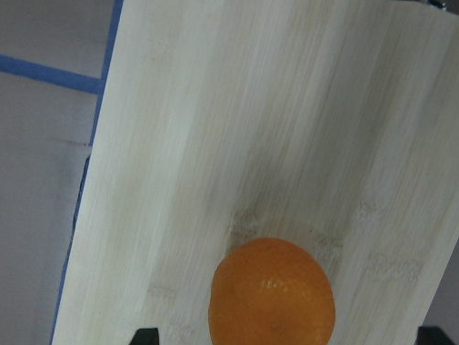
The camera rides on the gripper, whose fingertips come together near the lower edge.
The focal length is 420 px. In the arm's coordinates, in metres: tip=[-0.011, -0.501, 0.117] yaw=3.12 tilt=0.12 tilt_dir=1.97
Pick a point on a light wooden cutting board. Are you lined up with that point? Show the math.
Light wooden cutting board: pixel (294, 107)
Where the gripper would land: (271, 278)
Gap right in the picture ≈ 0.020 m
Gap up in the picture ≈ 0.082 m
Picture right, in the arm's axes = (cos(yaw), sin(yaw)) = (cos(3.12), sin(3.12)) = (-1.000, 0.022)
Picture up, in the arm's axes = (-sin(yaw), cos(yaw)) = (-0.022, -1.000)
Move = gap right × picture right + gap up × picture up = 0.020 × (-1.000, 0.022) + 0.082 × (-0.022, -1.000) = (-0.022, -0.082) m
New position = tip + move = (-0.011, -0.501) + (-0.022, -0.082) = (-0.033, -0.583) m
Length of the move = √((-0.022)² + (-0.082)²) = 0.085 m
Lined up (within 0.02 m)? 0.085 ≥ 0.02, so no
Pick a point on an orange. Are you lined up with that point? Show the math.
Orange: pixel (272, 310)
Where the gripper would land: (271, 278)
Gap right in the picture ≈ -0.001 m
Gap up in the picture ≈ -0.014 m
Picture right, in the arm's axes = (cos(yaw), sin(yaw)) = (cos(3.12), sin(3.12)) = (-1.000, 0.022)
Picture up, in the arm's axes = (-sin(yaw), cos(yaw)) = (-0.022, -1.000)
Move = gap right × picture right + gap up × picture up = -0.001 × (-1.000, 0.022) + (-0.014) × (-0.022, -1.000) = (0.001, 0.014) m
New position = tip + move = (-0.011, -0.501) + (0.001, 0.014) = (-0.010, -0.487) m
Length of the move = √(0.001² + 0.014²) = 0.014 m
Lined up (within 0.02 m)? 0.014 < 0.02, so yes
